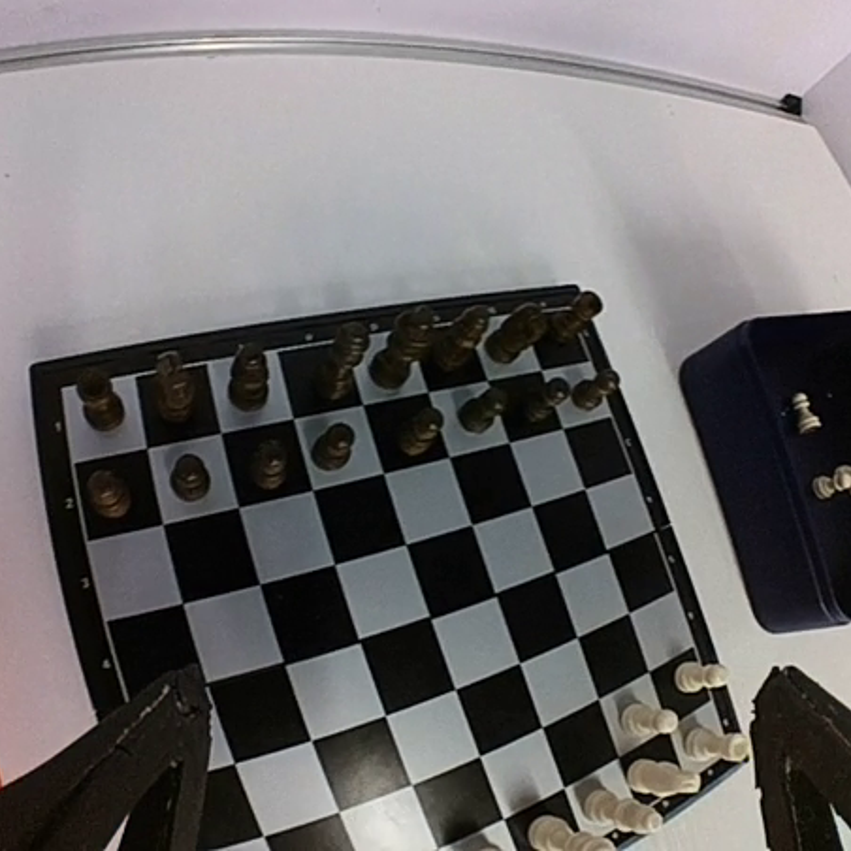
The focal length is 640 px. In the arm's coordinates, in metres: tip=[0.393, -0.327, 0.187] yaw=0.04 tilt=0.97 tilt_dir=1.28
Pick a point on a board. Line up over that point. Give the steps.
Board: at (422, 635)
Going straight down, the gripper lands at: (305, 687)
Offset right in the image ~ 0.047 m
Offset up in the image ~ 0.024 m
Image right, in the arm's axes = (cos(yaw), sin(yaw)) = (cos(0.04), sin(0.04)) = (0.999, 0.040)
Image up, in the arm's axes = (-sin(yaw), cos(yaw)) = (-0.040, 0.999)
Move = offset right * image right + offset up * image up = 0.047 * (0.999, 0.040) + 0.024 * (-0.040, 0.999) = (0.046, 0.026) m
Goal = tip + move = (0.393, -0.327) + (0.046, 0.026) = (0.439, -0.301) m
Distance to move = sqrt(0.046**2 + 0.026**2) = 0.053 m
Already lined up (within 0.02 m)? 0.053 >= 0.02, so no
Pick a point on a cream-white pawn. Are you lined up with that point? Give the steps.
Cream-white pawn: at (641, 720)
Going straight down, the gripper lands at: (305, 687)
Offset right in the image ~ 0.149 m
Offset up in the image ~ -0.015 m
Image right, in the arm's axes = (cos(yaw), sin(yaw)) = (cos(0.04), sin(0.04)) = (0.999, 0.040)
Image up, in the arm's axes = (-sin(yaw), cos(yaw)) = (-0.040, 0.999)
Move = offset right * image right + offset up * image up = 0.149 * (0.999, 0.040) + (-0.015) * (-0.040, 0.999) = (0.149, -0.009) m
Goal = tip + move = (0.393, -0.327) + (0.149, -0.009) = (0.542, -0.336) m
Distance to move = sqrt(0.149**2 + (-0.009)**2) = 0.149 m
Lined up (within 0.02 m)? 0.149 >= 0.02, so no
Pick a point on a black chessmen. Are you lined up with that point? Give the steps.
Black chessmen: at (100, 403)
Going straight down, the gripper lands at: (305, 687)
Offset right in the image ~ -0.092 m
Offset up in the image ~ 0.092 m
Image right, in the arm's axes = (cos(yaw), sin(yaw)) = (cos(0.04), sin(0.04)) = (0.999, 0.040)
Image up, in the arm's axes = (-sin(yaw), cos(yaw)) = (-0.040, 0.999)
Move = offset right * image right + offset up * image up = -0.092 * (0.999, 0.040) + 0.092 * (-0.040, 0.999) = (-0.096, 0.088) m
Goal = tip + move = (0.393, -0.327) + (-0.096, 0.088) = (0.297, -0.239) m
Distance to move = sqrt((-0.096)**2 + 0.088**2) = 0.130 m
Lined up (within 0.02 m)? 0.130 >= 0.02, so no
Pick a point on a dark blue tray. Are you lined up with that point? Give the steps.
Dark blue tray: at (821, 560)
Going straight down, the gripper lands at: (305, 687)
Offset right in the image ~ 0.246 m
Offset up in the image ~ 0.057 m
Image right, in the arm's axes = (cos(yaw), sin(yaw)) = (cos(0.04), sin(0.04)) = (0.999, 0.040)
Image up, in the arm's axes = (-sin(yaw), cos(yaw)) = (-0.040, 0.999)
Move = offset right * image right + offset up * image up = 0.246 * (0.999, 0.040) + 0.057 * (-0.040, 0.999) = (0.243, 0.067) m
Goal = tip + move = (0.393, -0.327) + (0.243, 0.067) = (0.636, -0.260) m
Distance to move = sqrt(0.243**2 + 0.067**2) = 0.252 m
Lined up (within 0.02 m)? 0.252 >= 0.02, so no
